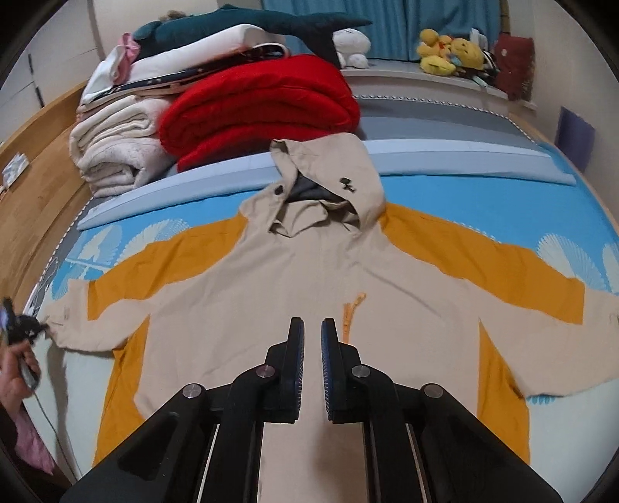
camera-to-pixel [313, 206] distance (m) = 0.406
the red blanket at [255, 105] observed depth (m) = 0.485
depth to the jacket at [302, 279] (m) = 0.325
